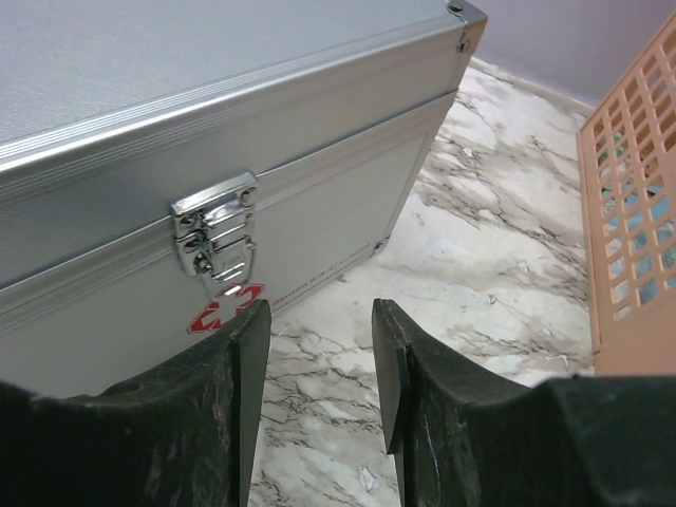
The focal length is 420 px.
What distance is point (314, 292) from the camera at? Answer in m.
0.261 meters
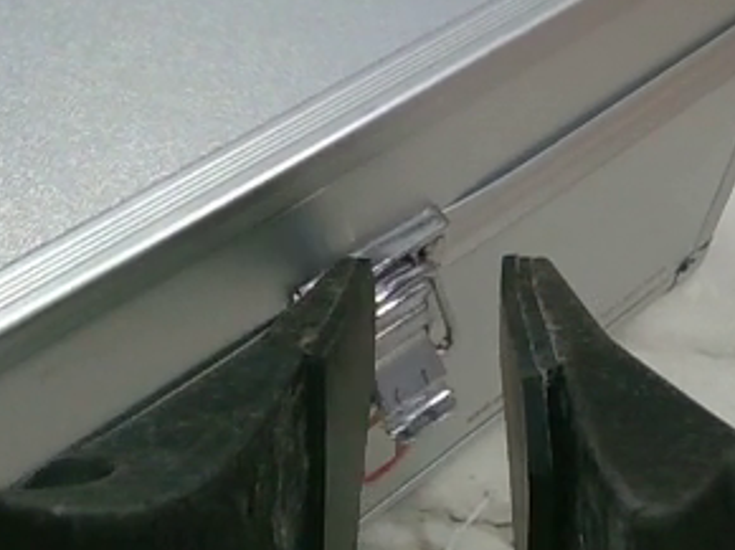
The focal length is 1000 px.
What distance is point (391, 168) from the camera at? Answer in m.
0.148 meters
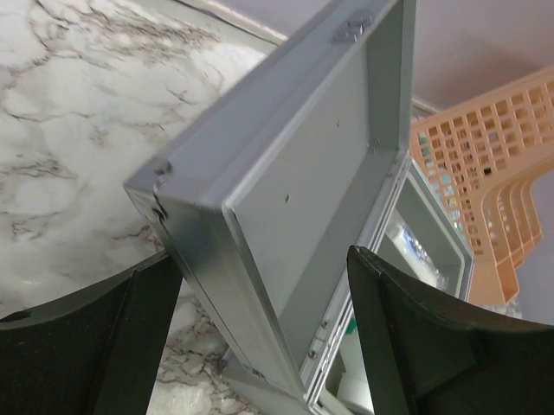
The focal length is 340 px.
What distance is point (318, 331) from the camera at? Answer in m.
0.219 meters
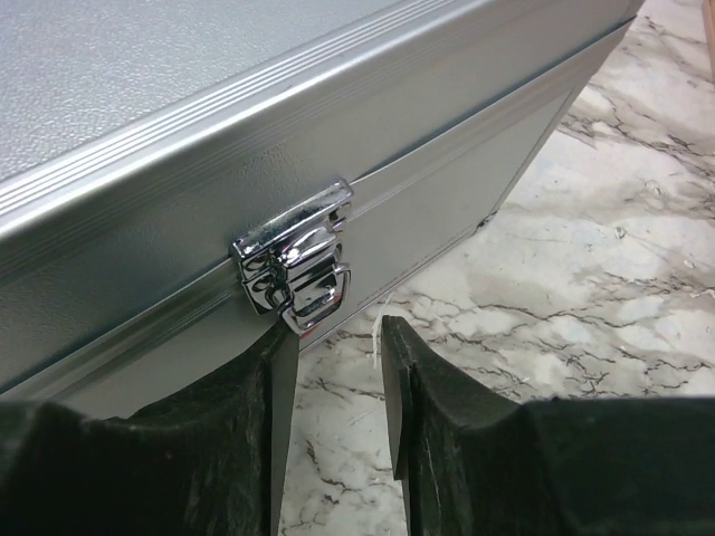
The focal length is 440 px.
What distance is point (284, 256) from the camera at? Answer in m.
0.099 meters
